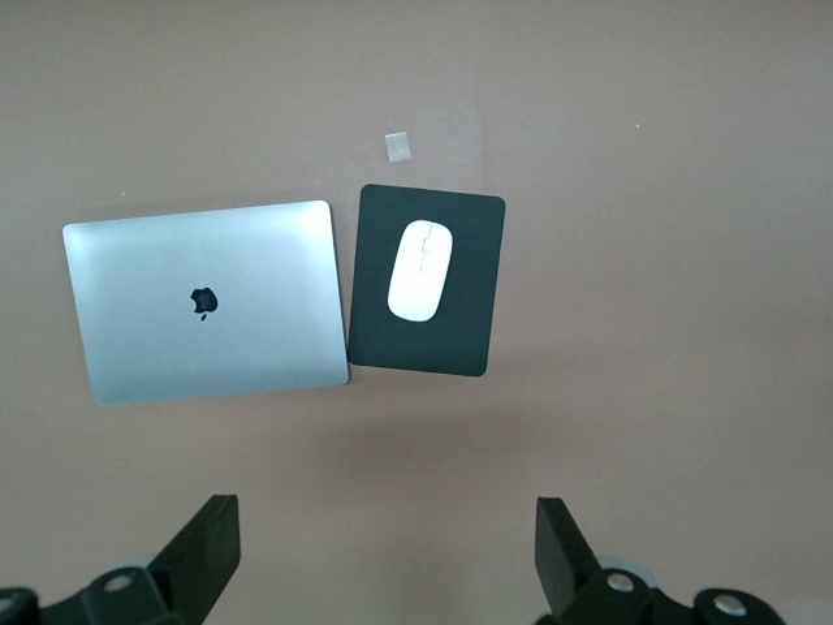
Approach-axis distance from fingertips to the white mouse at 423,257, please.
412 mm
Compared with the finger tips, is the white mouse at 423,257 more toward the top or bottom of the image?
top
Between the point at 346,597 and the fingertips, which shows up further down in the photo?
the point at 346,597
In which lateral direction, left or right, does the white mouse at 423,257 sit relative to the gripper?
right
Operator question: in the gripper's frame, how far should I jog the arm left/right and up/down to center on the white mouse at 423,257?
right by 13 mm, then up by 95 mm
